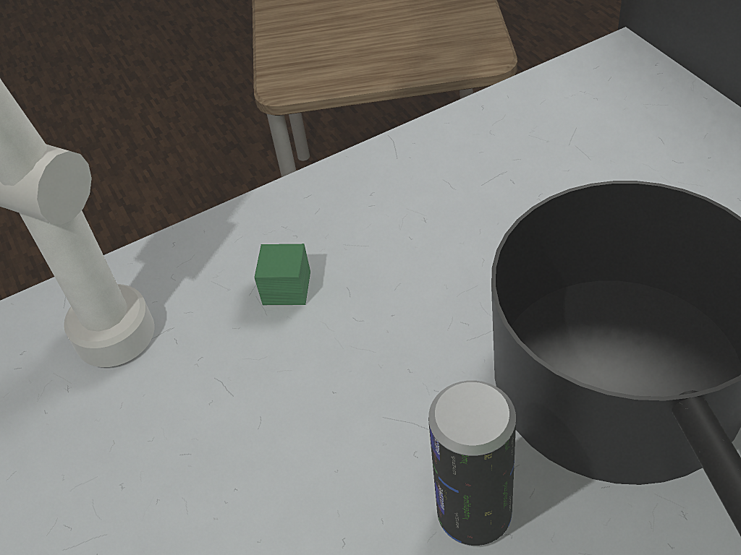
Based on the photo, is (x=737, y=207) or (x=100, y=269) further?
(x=737, y=207)

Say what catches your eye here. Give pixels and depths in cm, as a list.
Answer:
- pot (624,329): 73.0 cm

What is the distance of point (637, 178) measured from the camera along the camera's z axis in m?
0.85

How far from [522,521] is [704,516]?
0.13 meters

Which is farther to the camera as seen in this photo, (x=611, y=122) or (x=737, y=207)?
(x=611, y=122)

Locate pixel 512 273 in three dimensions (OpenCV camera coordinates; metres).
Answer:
(0.111, -0.003, 0.698)

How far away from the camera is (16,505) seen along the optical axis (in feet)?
2.24

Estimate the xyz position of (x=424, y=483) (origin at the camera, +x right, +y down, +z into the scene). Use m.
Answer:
(0.040, 0.153, 0.661)

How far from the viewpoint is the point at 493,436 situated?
53.0 cm

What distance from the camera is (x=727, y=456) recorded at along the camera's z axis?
51.7 cm

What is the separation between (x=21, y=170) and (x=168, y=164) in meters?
1.51

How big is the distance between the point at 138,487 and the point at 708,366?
451 millimetres

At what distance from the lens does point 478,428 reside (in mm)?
534

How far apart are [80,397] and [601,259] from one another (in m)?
0.45

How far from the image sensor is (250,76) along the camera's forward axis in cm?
228.7

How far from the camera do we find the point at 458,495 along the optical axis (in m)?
0.57

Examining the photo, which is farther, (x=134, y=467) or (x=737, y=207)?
(x=737, y=207)

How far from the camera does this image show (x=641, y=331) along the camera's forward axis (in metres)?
0.73
